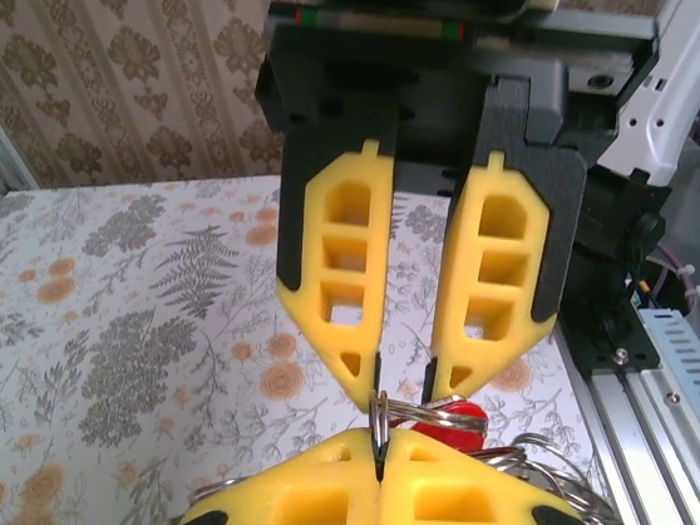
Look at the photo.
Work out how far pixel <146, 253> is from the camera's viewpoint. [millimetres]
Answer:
599
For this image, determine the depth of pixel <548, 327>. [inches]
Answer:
4.5
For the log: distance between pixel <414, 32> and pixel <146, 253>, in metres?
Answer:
0.550
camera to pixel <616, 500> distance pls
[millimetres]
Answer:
338
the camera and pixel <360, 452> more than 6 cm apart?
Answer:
yes
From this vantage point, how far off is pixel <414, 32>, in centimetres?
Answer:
11.7
